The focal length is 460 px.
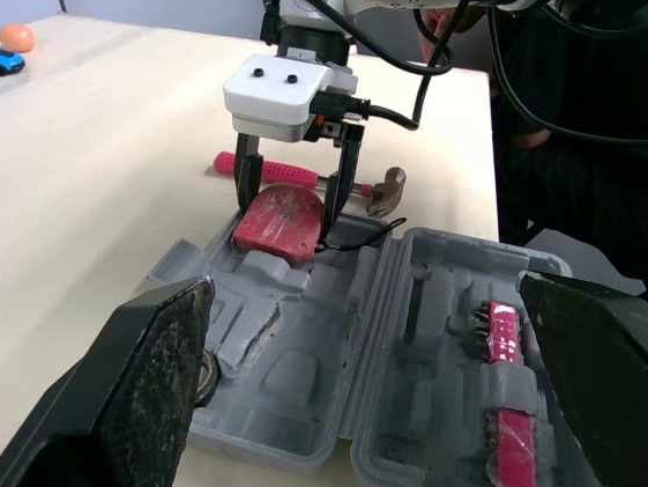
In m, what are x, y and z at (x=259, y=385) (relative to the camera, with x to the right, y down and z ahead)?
(-0.035, 0.078, 0.249)

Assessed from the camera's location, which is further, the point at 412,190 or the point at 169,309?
the point at 412,190

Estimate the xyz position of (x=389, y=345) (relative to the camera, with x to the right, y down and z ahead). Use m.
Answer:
(0.038, 0.059, 0.265)

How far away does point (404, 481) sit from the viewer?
7.88 inches

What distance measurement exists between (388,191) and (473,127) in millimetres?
199

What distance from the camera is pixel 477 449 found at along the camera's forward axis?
223mm

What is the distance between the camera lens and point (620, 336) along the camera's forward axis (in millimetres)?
68

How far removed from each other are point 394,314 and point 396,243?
68 millimetres

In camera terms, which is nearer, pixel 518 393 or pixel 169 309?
pixel 169 309

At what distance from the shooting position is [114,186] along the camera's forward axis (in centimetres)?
41.4

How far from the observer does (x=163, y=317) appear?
7.4 cm

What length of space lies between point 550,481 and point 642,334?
0.189 metres

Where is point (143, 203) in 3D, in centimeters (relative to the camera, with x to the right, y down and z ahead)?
(-15.6, -3.5, 39.5)

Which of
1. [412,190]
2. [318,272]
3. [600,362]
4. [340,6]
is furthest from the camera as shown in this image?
[412,190]

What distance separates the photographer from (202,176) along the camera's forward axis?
0.431m

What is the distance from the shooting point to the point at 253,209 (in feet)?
1.105

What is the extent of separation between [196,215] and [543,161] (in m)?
0.733

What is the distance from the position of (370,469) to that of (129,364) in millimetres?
169

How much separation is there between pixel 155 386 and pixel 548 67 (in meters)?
0.922

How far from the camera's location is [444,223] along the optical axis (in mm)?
381

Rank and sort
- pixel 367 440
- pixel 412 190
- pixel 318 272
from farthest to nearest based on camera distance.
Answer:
pixel 412 190
pixel 318 272
pixel 367 440

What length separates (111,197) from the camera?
1.313ft

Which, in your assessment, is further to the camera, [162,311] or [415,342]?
[415,342]
